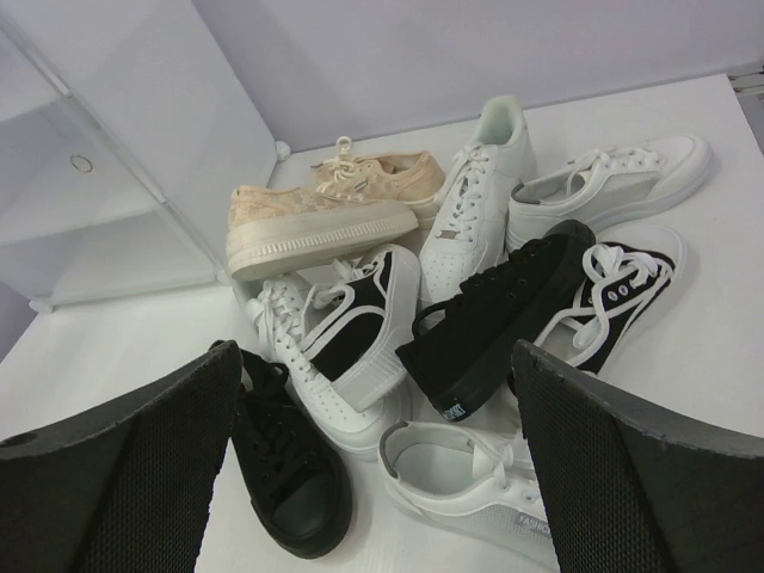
**If the aim is to nudge the white shoe @ (614, 185) so it ends up further from the beige shoe @ (290, 229), should the gripper contact the white shoe @ (614, 185) on its right or left side from the camera's perspective?**
left

**Wedging a spacer between the white shoe @ (614, 185) and the black shoe @ (460, 363), should it be placed just left or right of the white shoe @ (614, 185) in the image?**
left

**In a Ken Burns effect going from the black shoe @ (460, 363) to the beige shoe @ (290, 229), does the view drift right or left?**
left

